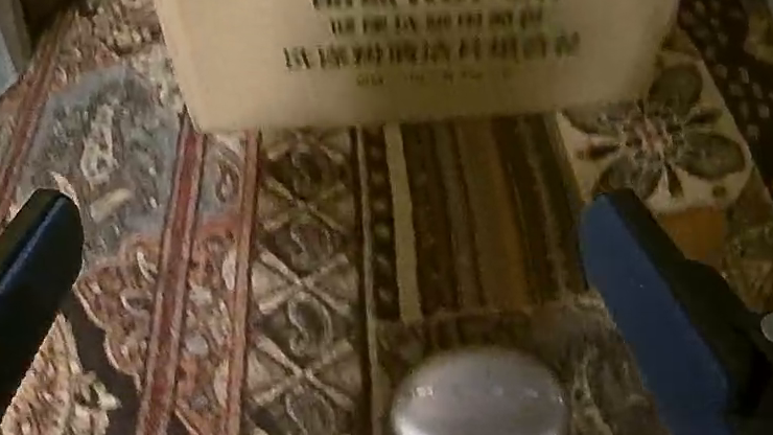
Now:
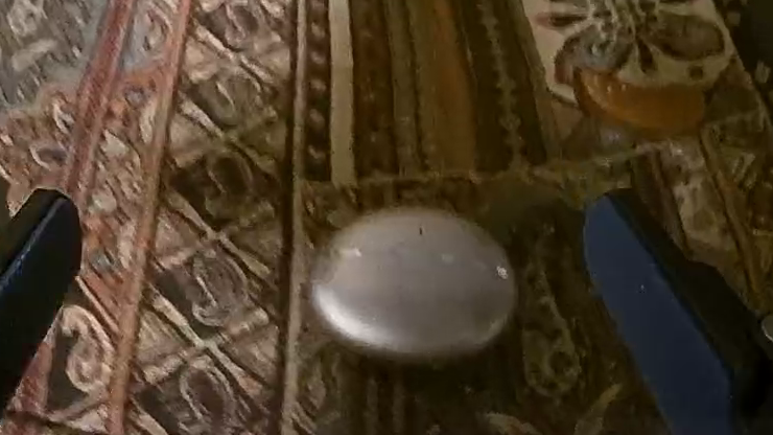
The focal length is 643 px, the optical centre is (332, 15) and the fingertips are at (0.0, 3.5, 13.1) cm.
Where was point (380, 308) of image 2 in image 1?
[450, 429]
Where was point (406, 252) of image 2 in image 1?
[471, 379]
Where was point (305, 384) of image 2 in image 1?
out of view
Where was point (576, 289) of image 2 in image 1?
[615, 398]
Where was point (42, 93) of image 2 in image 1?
[124, 243]
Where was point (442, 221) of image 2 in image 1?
[501, 352]
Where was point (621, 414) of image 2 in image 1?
out of view
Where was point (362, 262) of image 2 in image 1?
[433, 390]
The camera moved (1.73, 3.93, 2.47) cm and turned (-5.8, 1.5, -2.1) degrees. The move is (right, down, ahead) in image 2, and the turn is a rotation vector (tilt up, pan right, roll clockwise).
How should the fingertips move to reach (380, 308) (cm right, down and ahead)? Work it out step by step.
Same point in image 1: (450, 429)
Lens distortion: too large to triangulate
Estimated depth ≈ 16.4 cm
Right of the camera ≈ 1.3 cm
Down from the camera ≈ 8.1 cm
Offset = (right, down, depth) - fingertips = (1.3, 8.1, 16.4) - (0.0, 3.5, 13.1) = (1.3, 4.6, 3.3) cm
Would closing now pinch that exact spot? no
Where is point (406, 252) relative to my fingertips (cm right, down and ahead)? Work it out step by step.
Same point in image 1: (471, 379)
Lens distortion: too large to triangulate
Estimated depth ≈ 17.3 cm
Right of the camera ≈ 2.1 cm
Down from the camera ≈ 6.7 cm
Offset = (right, down, depth) - fingertips = (2.1, 6.7, 17.3) - (0.0, 3.5, 13.1) = (2.1, 3.2, 4.2) cm
Would closing now pinch that exact spot? no
